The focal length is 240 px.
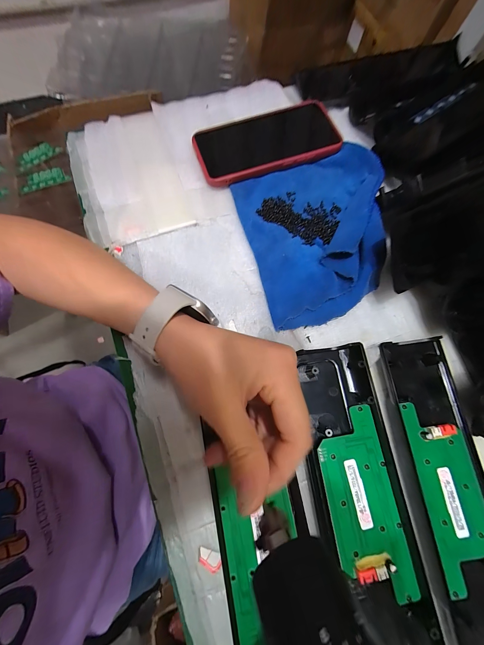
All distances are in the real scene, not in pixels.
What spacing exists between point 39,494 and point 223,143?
0.40 metres

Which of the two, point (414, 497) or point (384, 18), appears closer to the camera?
point (414, 497)

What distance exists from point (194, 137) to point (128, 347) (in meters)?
0.25

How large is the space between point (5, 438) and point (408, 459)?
1.061 ft

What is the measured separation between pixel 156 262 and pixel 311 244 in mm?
164

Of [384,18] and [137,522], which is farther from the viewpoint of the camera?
[384,18]

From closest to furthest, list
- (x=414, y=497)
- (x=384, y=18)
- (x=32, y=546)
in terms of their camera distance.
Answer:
(x=32, y=546)
(x=414, y=497)
(x=384, y=18)

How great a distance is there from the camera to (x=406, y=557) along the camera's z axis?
185mm

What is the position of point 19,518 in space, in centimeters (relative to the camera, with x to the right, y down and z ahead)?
(-15.9, 14.1, 17.5)

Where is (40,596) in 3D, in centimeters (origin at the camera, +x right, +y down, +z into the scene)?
(-13.6, 18.6, 16.5)

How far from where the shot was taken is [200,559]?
0.19 meters

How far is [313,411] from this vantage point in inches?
8.67

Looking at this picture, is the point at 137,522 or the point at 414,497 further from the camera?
the point at 137,522

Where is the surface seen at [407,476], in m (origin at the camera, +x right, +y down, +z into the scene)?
(0.138, 0.129, 0.203)

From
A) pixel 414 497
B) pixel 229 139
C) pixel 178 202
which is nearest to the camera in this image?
pixel 414 497

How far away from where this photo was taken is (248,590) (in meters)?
0.17

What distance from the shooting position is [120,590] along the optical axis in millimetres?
268

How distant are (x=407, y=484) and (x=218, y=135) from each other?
0.41m

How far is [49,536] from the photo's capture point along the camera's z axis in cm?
18.1

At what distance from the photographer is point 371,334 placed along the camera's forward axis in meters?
0.24

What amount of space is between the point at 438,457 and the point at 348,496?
8.5 cm

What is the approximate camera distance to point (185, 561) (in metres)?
0.19

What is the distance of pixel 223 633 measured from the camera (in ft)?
0.59
